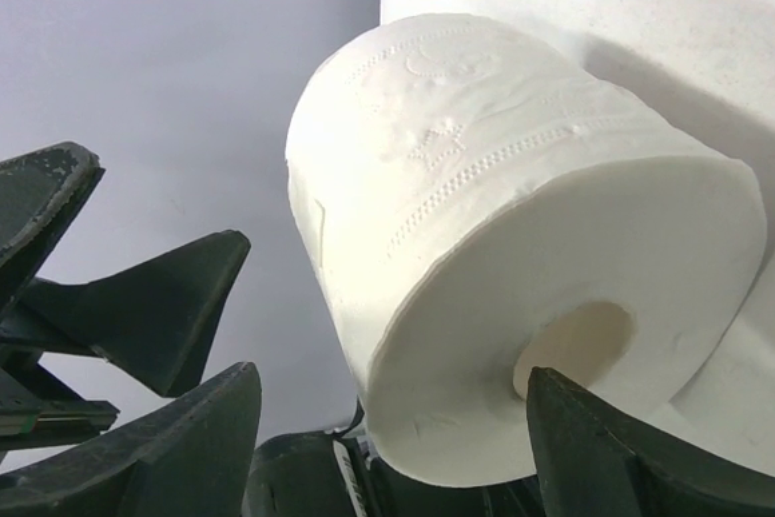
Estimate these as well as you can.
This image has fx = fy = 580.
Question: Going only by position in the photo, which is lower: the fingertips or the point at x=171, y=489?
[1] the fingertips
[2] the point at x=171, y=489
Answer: 2

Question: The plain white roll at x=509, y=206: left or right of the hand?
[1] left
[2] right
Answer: 2

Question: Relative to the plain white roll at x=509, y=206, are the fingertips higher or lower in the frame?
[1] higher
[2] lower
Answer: 2

